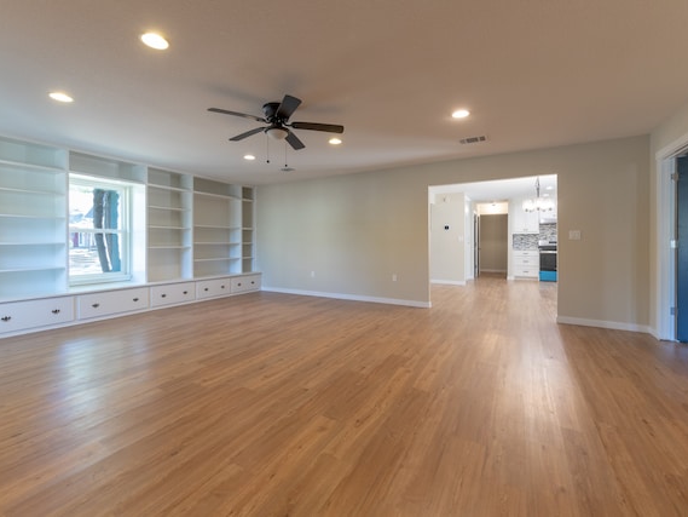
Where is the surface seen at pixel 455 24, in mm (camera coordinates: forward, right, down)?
(2028, 673, -1416)

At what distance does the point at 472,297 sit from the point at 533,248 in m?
4.62

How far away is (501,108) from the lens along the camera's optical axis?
3306mm

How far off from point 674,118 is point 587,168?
3.47ft

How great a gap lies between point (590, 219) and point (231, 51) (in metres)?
4.76

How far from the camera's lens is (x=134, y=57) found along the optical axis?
2344 millimetres

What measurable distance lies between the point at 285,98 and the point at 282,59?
0.92 feet

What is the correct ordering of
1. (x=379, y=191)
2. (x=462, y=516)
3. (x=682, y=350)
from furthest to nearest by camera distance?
(x=379, y=191) → (x=682, y=350) → (x=462, y=516)

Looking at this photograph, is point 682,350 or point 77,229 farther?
point 77,229

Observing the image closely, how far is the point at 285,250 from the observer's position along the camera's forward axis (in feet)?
24.6

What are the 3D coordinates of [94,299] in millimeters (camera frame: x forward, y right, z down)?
(4710, -3605, 593)

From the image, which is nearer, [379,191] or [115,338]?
[115,338]

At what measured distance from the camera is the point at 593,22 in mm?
2029

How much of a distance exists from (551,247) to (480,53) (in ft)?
28.3

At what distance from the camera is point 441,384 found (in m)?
2.69

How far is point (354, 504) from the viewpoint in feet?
4.72

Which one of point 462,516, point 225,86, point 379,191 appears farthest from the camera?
point 379,191

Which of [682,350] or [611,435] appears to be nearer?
[611,435]

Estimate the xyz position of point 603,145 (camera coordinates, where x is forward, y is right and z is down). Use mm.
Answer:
(4420, 3395, -1471)

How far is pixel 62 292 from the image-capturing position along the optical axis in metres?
4.39

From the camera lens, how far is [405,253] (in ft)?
19.7

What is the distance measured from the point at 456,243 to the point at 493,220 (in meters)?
4.40

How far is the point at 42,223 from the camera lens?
14.8 feet
